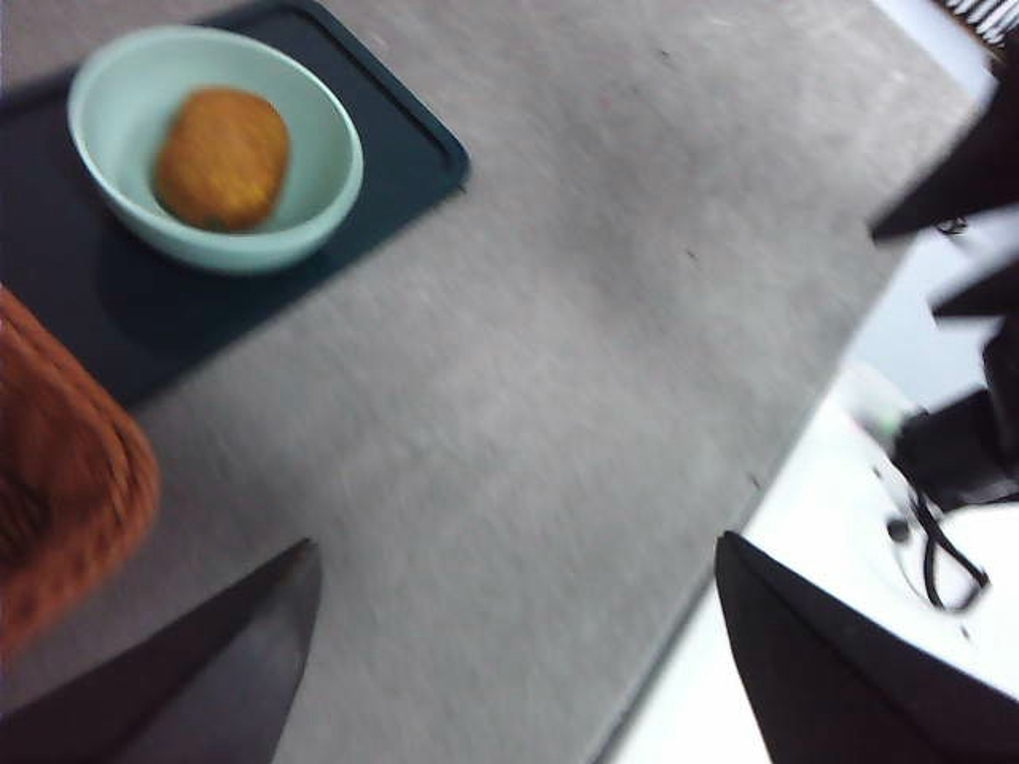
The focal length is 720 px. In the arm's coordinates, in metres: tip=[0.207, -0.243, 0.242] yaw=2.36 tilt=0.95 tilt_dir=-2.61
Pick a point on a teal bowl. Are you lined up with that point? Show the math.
Teal bowl: at (129, 91)
Spot straight below the gripper: (350, 715)
Error right in the image ≈ -0.140 m
Error up in the image ≈ 0.255 m
Image right, in the arm's axes = (cos(yaw), sin(yaw)) = (cos(2.36), sin(2.36)) = (-0.710, 0.704)
Image up, in the arm's axes = (-sin(yaw), cos(yaw)) = (-0.704, -0.710)
Move = error right × image right + error up × image up = -0.140 × (-0.710, 0.704) + 0.255 × (-0.704, -0.710) = (-0.080, -0.280) m
Target = tip + move = (0.207, -0.243) + (-0.080, -0.280) = (0.127, -0.523) m
Distance to move = √((-0.080)² + (-0.280)²) = 0.291 m
Lined up (within 0.02 m)? 0.291 ≥ 0.02, so no
